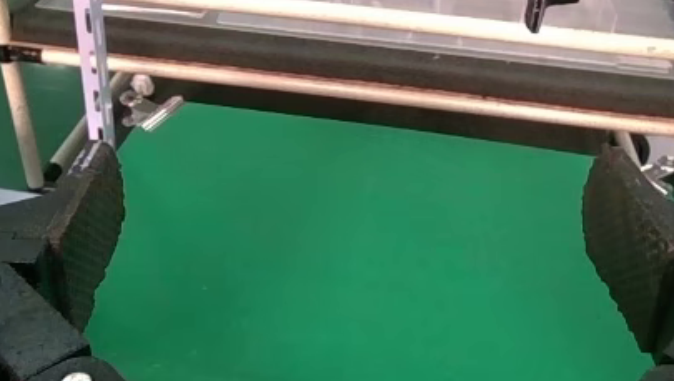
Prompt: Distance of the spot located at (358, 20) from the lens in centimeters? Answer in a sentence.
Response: Its depth is about 108.4 centimetres.

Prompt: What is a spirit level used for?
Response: A spirit level is used to check whether a surface is level or upright.

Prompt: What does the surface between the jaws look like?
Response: A plain green surface

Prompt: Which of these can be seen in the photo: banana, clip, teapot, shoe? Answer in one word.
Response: Clip

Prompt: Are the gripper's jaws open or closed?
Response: Wide open

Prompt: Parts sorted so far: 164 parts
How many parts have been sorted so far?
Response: So far, 164 parts have been sorted.

